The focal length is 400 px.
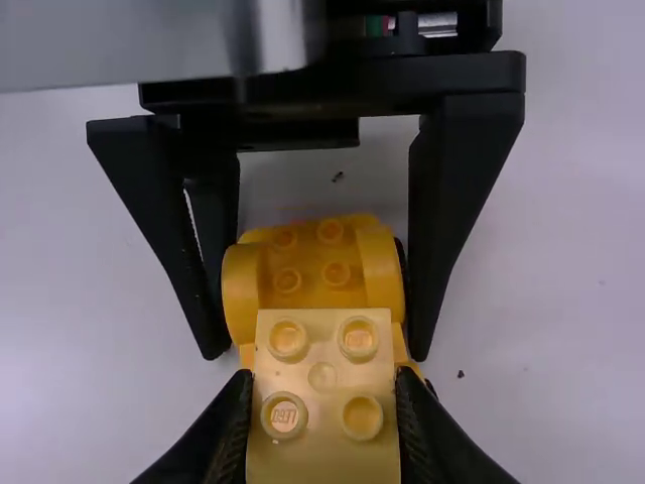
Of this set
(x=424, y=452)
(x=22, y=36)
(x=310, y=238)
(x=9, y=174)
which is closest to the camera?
(x=22, y=36)

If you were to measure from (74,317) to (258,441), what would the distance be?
0.12 meters

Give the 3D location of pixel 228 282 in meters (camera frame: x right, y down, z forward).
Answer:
(-0.027, 0.010, 0.113)

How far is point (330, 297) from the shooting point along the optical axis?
117mm

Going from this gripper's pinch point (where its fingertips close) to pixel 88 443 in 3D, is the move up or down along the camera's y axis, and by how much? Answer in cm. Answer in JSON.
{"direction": "down", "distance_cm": 3.2}

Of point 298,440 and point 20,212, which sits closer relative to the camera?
point 298,440

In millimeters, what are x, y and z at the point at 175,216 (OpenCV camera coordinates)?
(-40, -8, 107)

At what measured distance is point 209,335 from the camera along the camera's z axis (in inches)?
4.93

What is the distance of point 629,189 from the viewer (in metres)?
0.16

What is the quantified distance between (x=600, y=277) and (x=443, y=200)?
8.6 centimetres

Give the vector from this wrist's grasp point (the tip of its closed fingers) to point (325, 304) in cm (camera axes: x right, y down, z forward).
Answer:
(0.0, -1.8, 2.1)

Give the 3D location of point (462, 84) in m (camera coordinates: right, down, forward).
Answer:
(0.031, -0.037, 0.089)

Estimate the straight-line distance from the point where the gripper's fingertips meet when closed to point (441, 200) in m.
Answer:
0.06

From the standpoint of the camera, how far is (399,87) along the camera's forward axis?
91mm

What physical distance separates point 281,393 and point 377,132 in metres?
0.14

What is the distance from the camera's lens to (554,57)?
196 mm

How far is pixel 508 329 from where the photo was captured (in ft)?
0.45

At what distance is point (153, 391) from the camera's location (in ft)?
0.46

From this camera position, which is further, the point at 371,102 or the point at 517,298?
the point at 517,298

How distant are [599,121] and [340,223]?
138mm

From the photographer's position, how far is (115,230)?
0.17 m

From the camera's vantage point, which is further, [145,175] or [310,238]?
[310,238]

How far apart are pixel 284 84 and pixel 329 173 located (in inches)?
3.31

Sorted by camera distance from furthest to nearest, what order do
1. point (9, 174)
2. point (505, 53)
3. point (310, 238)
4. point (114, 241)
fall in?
point (9, 174)
point (114, 241)
point (310, 238)
point (505, 53)

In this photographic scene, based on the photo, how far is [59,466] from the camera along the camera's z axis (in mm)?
131

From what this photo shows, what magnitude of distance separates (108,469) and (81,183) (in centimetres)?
12.8

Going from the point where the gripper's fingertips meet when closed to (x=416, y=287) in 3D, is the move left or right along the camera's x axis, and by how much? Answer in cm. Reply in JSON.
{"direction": "right", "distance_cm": 2.6}
